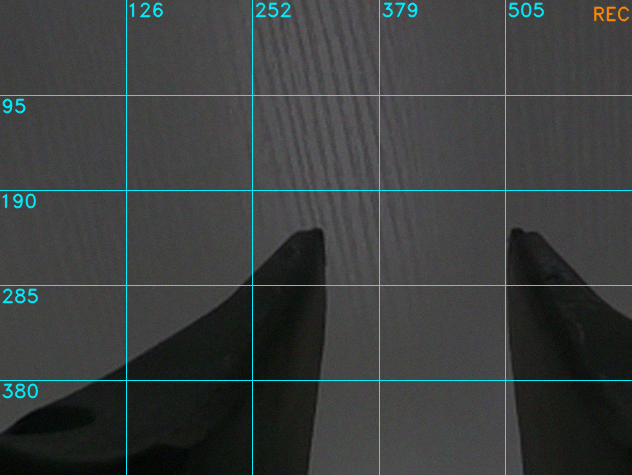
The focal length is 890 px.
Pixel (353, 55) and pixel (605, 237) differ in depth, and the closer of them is pixel (353, 55).
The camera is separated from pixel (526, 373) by 12 cm.
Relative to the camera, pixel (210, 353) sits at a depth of 9 cm.
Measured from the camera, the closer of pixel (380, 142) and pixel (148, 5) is pixel (148, 5).
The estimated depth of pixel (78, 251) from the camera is 27 cm.
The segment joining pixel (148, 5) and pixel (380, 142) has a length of 9 cm.
